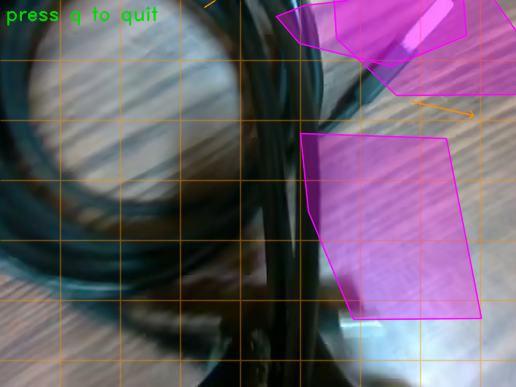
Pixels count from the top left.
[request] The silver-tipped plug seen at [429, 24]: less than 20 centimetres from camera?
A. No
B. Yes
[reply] B
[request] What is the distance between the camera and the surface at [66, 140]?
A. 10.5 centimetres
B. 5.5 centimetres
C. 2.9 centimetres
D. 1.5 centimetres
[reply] A
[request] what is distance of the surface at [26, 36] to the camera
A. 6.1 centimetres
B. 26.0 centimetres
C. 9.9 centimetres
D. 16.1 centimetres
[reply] C
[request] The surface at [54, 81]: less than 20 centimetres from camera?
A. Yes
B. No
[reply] A
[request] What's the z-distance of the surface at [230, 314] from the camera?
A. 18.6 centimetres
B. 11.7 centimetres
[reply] B
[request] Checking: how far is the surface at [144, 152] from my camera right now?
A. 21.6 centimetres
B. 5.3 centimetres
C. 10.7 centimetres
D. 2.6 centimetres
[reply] C
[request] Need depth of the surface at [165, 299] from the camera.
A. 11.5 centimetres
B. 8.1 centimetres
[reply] A
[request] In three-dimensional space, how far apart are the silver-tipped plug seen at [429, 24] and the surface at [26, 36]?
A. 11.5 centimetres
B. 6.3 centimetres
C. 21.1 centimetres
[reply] A
